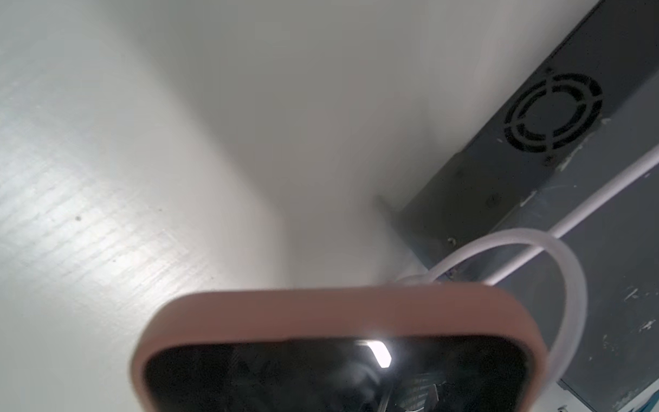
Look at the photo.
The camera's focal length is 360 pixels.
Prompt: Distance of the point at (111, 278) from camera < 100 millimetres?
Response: no

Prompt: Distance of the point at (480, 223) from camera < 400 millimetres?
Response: yes

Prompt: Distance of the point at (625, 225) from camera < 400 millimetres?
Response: yes

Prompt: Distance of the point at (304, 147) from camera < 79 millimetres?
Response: no

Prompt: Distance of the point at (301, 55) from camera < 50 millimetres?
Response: no

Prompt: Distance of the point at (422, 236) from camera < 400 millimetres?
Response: yes

